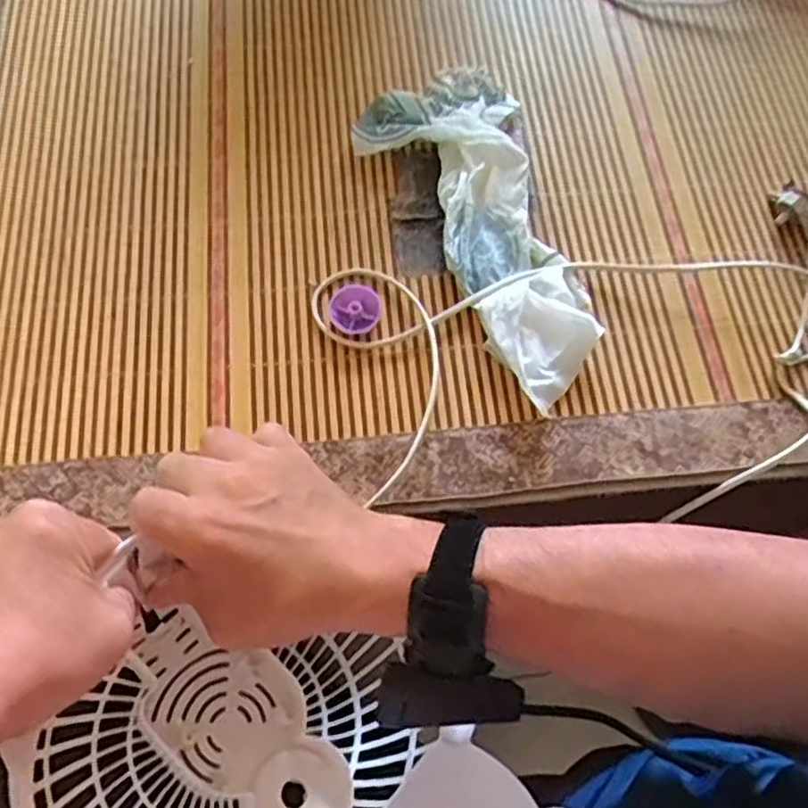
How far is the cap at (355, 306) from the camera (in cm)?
47.5
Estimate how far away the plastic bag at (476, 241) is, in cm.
49.2
